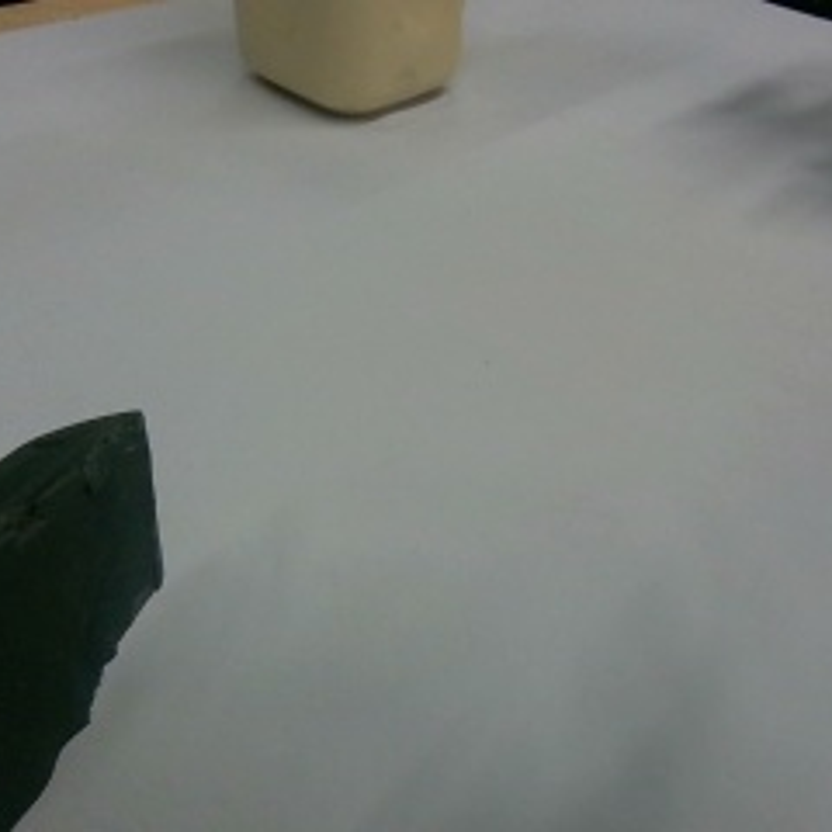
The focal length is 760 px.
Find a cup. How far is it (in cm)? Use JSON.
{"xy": [351, 53], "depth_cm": 30.8}
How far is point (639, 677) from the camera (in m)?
0.159
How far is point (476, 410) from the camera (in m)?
0.211
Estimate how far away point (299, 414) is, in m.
0.203
